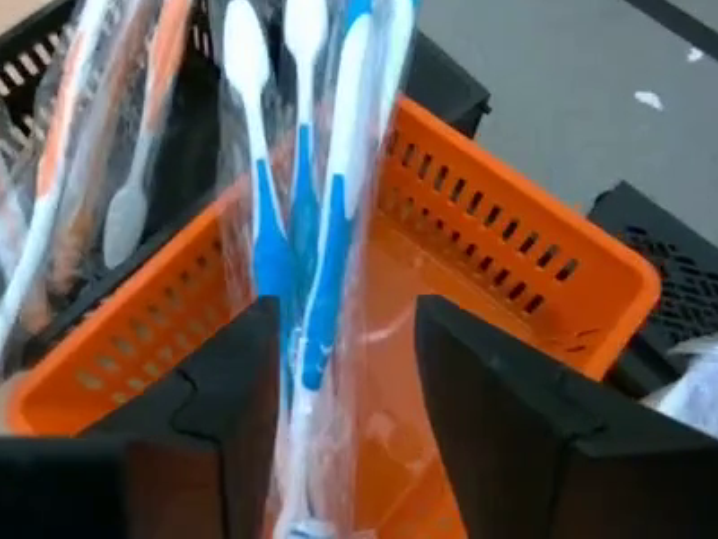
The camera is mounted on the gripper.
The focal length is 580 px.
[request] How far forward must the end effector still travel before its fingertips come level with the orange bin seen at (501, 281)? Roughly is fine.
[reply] 9 cm
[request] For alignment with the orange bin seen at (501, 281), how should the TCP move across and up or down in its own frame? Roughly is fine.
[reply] 7 cm right, 4 cm down
